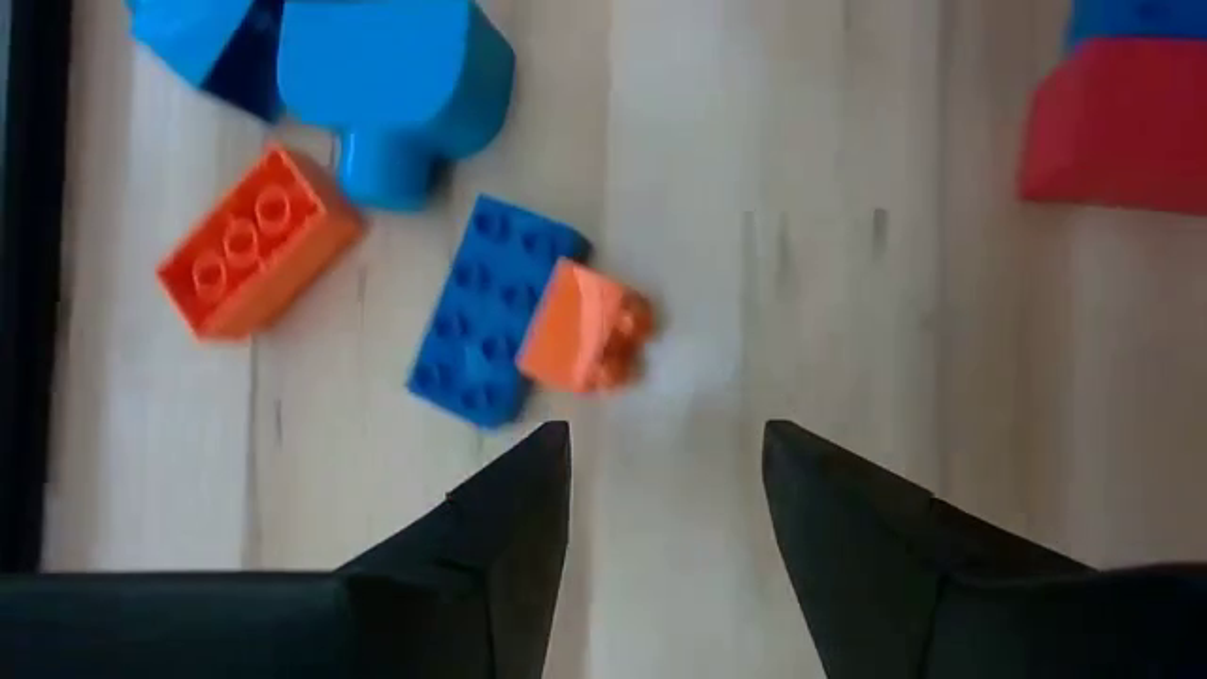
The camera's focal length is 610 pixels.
The gripper's maximum opening is 4.8 centimetres. Is the small orange plastic brick located at <283, 225> narrow enough to go between the fingers? Yes or no? yes
Against the red block located at <1117, 131>, is the blue brick located at <466, 378> down or up in the picture? down
The red block located at <1117, 131> is where the small orange plastic brick located at <283, 225> has to end up. Which way does it move, left or right? right
What horizontal direction, left or right, takes the blue brick located at <466, 378> to the red block located at <1117, 131> in this picture? right
What depth direction, closer to the camera or farther from it, takes the red block located at <1117, 131> to the small orange plastic brick located at <283, 225>? farther
The small orange plastic brick located at <283, 225> won't move. To reach it, does the blue brick located at <466, 378> go up or down in the image? up
